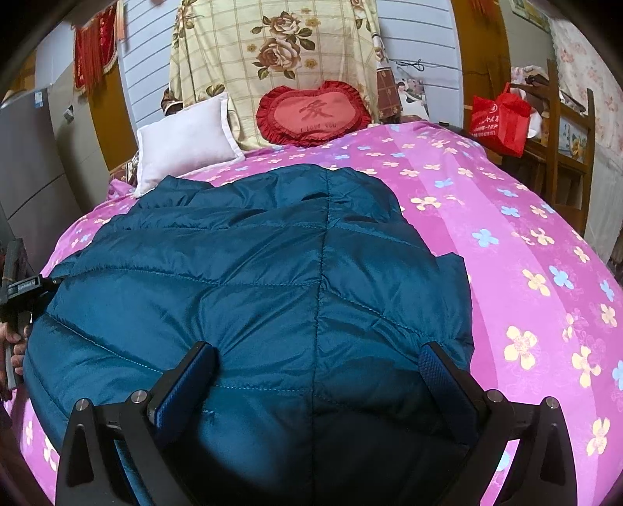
the surface at (477, 107) distance from viewpoint: 76 cm.
closer to viewer the surface at (157, 110) vs the surface at (434, 291): The surface at (434, 291).
which farther the surface at (233, 88) or the surface at (314, 452): The surface at (233, 88).
distance from camera to the surface at (326, 72): 76 cm.
viewer distance to the surface at (341, 106): 80 cm.
true distance the surface at (314, 452) to the surface at (157, 110): 152 cm.
Euclidean the surface at (477, 107)–the surface at (434, 291): 131 cm.
